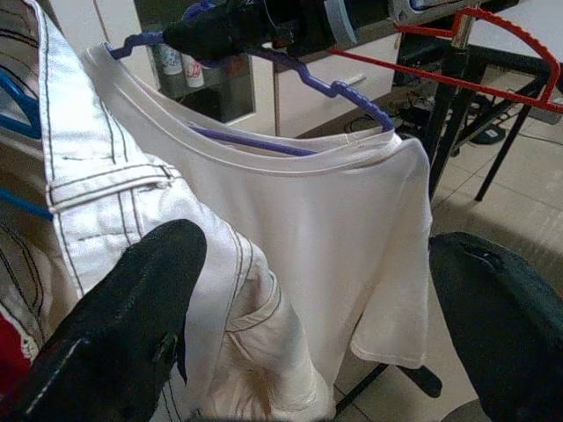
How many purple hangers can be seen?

One

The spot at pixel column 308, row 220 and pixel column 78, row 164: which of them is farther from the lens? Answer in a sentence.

The spot at pixel column 308, row 220 is farther.

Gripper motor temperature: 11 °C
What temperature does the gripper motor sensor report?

11 °C

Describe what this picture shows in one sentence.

A gripper's two dark fingers are in front of pale clothes on a rack indoors, including a white top on a hanger, with cabinets and a tiled floor behind.

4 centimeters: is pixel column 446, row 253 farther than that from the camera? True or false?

True

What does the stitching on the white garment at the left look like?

It runs in dark lines that stand out against the white fabric.

